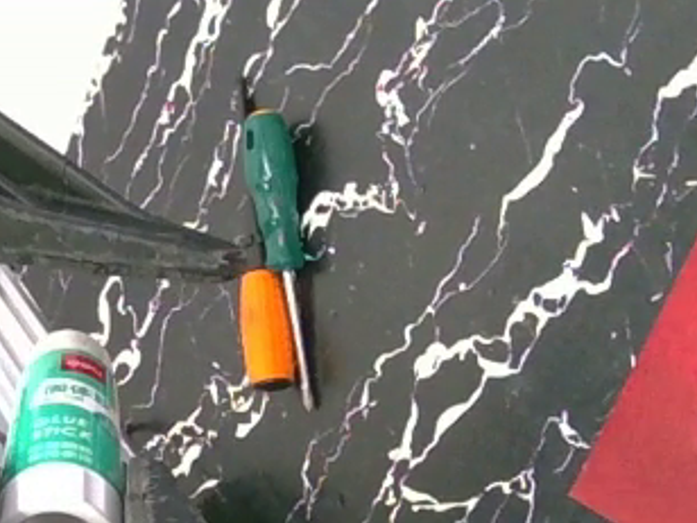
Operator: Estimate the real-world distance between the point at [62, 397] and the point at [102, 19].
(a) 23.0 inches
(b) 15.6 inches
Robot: (a)
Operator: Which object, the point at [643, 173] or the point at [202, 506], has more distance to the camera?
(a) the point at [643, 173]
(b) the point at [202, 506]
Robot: (b)
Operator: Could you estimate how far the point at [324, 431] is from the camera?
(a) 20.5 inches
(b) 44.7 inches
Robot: (a)
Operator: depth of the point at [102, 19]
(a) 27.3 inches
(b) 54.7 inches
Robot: (a)
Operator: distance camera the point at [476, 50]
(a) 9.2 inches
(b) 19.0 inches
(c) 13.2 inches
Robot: (b)
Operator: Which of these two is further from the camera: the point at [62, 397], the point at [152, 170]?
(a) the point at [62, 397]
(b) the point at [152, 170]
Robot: (b)
